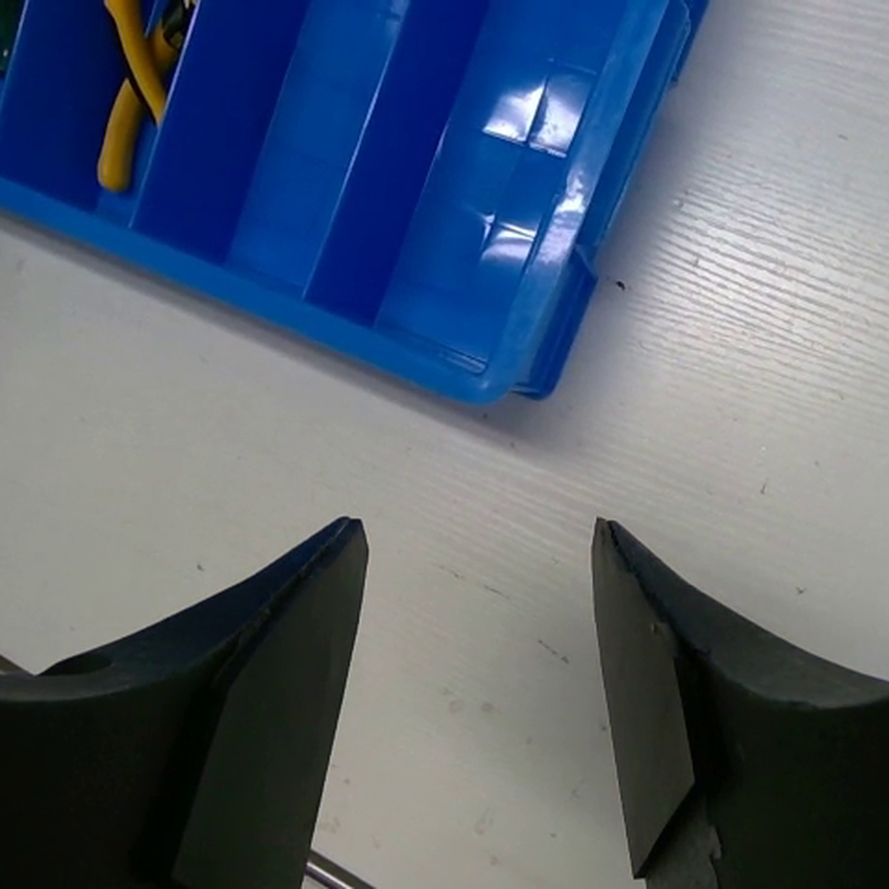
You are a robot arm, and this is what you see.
- Which way, and how far, should the hand shift sideways to be centered on the pliers @ (150, 56)? [metres]
- Left: 0.157 m.
- Approach-axis distance from fingertips to the pliers @ (150, 56), please. [metres]
- ~0.261 m.
- After going 0.075 m forward, am I still short of the blue tray @ (389, 176)? (Y/N)
- Y.
- Compared with the jaws, is the blue tray @ (389, 176) on the left or the right?
- Left.
